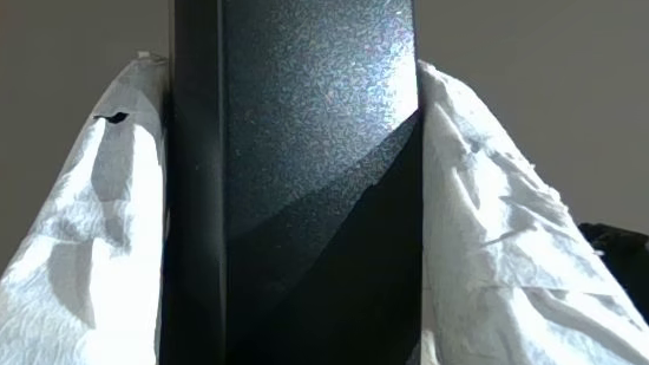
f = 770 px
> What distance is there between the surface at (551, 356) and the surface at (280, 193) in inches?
1.5
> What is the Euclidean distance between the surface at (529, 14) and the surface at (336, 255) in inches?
39.8
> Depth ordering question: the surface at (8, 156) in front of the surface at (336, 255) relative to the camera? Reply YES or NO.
NO
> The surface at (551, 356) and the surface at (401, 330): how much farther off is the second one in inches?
1.2
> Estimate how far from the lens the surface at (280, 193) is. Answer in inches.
3.8
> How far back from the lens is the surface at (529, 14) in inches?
41.2
